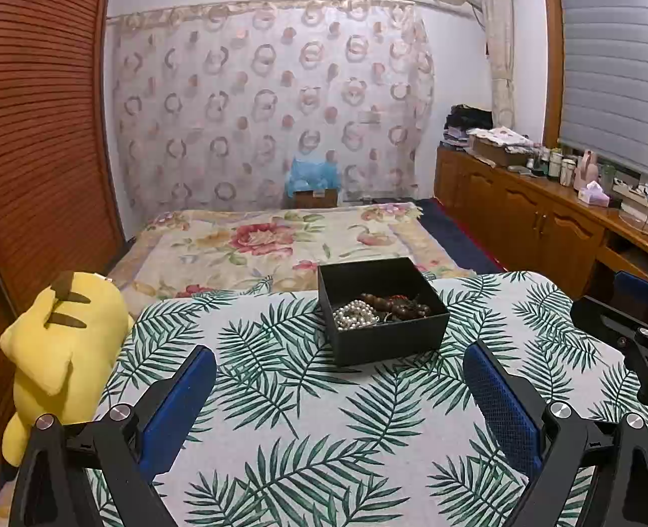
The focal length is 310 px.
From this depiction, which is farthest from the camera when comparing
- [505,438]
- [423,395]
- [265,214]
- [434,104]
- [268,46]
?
[434,104]

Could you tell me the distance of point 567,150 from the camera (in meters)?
1.425

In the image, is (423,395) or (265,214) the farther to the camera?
(265,214)

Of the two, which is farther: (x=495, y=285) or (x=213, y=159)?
(x=213, y=159)

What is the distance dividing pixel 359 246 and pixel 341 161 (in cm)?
115.9

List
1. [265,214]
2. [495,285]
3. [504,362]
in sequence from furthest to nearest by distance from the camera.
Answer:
1. [265,214]
2. [495,285]
3. [504,362]

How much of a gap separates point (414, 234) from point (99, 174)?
1.358m

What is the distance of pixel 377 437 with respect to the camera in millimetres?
248

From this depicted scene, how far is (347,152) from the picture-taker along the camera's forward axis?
6.930ft

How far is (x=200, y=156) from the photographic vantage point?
192.8 cm

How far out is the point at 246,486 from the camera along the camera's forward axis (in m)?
0.204

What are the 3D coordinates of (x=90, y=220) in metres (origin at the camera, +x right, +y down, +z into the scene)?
(-0.883, -0.156, 0.912)

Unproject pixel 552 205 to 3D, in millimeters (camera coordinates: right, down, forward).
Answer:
(1117, -282, 1192)

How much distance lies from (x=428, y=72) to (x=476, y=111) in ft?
1.497

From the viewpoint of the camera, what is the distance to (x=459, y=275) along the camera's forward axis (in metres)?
0.986

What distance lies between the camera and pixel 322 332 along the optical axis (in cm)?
37.4

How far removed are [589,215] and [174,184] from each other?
2.477 meters

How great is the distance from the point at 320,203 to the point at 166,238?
1059 mm

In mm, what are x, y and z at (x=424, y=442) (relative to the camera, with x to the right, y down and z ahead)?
(90, 164, 238)

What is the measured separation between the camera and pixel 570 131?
1.347 m

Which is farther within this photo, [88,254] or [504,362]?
[88,254]

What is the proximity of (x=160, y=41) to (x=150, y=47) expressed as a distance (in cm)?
8.2

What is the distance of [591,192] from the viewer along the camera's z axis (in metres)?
1.005
